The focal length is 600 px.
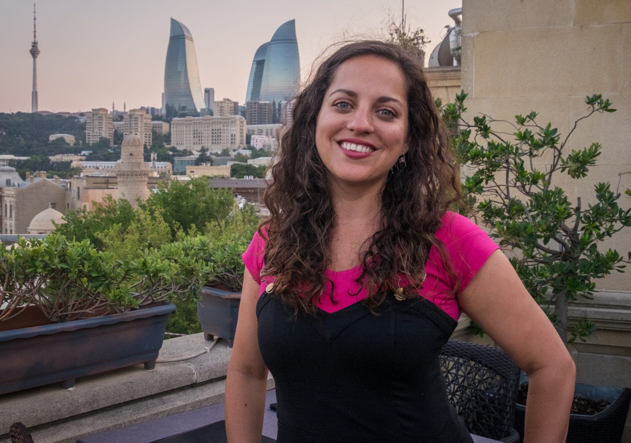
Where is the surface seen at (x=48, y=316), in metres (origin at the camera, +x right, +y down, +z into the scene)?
(-0.74, 0.26, 1.66)

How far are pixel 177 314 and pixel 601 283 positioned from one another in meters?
25.4

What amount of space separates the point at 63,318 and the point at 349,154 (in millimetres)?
1044

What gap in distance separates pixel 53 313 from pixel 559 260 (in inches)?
69.4

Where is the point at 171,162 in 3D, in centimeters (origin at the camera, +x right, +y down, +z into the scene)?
(-1755, -725, 7360)

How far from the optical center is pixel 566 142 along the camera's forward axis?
2.71 meters

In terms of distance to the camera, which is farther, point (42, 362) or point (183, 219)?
point (183, 219)

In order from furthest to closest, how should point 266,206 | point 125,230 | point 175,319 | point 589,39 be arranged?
point 125,230
point 175,319
point 589,39
point 266,206

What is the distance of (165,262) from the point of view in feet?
6.18

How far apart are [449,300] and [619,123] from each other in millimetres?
2091

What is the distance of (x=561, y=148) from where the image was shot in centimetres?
239

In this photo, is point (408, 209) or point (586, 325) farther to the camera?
point (586, 325)

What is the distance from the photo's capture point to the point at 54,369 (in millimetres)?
1530

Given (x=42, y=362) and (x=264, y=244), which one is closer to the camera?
(x=264, y=244)

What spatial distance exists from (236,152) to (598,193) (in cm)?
7430

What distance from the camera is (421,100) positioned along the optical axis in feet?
3.70

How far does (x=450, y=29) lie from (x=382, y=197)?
10.6 ft

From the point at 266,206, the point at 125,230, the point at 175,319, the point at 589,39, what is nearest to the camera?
the point at 266,206

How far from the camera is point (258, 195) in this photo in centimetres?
130

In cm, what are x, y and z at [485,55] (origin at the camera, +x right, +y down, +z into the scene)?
(80, -78, 284)

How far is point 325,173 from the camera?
3.91 feet

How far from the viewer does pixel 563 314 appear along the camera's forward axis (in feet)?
7.72

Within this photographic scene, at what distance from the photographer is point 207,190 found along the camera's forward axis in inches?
1370
